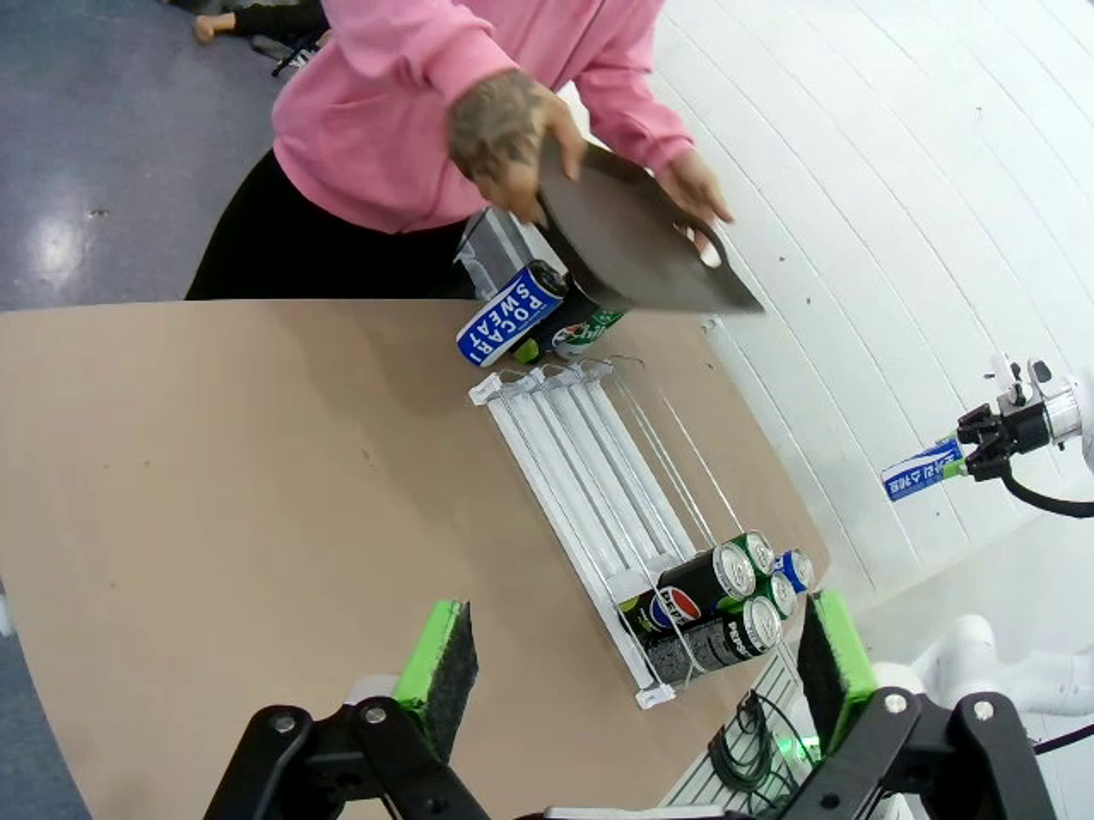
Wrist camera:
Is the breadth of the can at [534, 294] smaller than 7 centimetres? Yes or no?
yes
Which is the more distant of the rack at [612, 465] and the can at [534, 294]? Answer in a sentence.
As for the rack at [612, 465] and the can at [534, 294], the farther away is the rack.
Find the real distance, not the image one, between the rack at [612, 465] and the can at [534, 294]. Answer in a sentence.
The real-world distance between the rack at [612, 465] and the can at [534, 294] is approximately 24.0 centimetres.
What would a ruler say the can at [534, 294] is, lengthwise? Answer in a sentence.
The span of the can at [534, 294] along its longest direction is 13.4 centimetres.
